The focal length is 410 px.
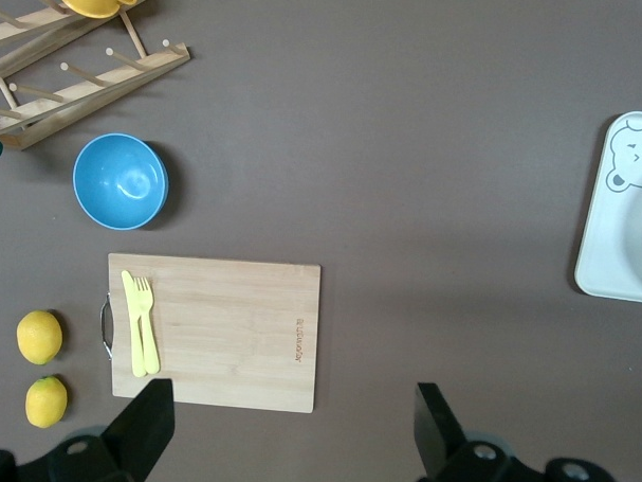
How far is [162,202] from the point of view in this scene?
22.99 inches

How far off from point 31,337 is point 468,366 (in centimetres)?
68.0

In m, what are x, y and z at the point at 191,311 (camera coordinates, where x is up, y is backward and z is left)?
(-0.111, -0.638, 0.202)

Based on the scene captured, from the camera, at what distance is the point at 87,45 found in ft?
1.99

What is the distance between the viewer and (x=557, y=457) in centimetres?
65.0

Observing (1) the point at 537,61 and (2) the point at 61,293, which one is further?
(2) the point at 61,293

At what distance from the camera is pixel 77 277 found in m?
0.65

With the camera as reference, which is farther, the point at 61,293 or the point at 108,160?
the point at 61,293

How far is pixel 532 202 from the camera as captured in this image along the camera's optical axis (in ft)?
1.98

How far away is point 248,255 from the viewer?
63.4cm

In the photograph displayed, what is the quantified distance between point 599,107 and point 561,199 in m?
0.14

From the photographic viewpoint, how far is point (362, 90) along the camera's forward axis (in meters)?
0.60

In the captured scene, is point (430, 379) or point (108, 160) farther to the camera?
point (430, 379)

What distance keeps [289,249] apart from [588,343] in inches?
19.09

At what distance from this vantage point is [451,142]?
599mm

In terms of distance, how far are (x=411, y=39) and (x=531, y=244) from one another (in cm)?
34.6

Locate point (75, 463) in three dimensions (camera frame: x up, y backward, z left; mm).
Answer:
(-55, -99, 60)

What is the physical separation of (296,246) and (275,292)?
0.08 m

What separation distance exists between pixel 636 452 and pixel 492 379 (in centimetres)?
25.9

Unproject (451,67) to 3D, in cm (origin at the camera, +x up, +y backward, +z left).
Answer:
(24.7, -58.6, -18.5)

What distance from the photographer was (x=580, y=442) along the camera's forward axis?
0.65 m
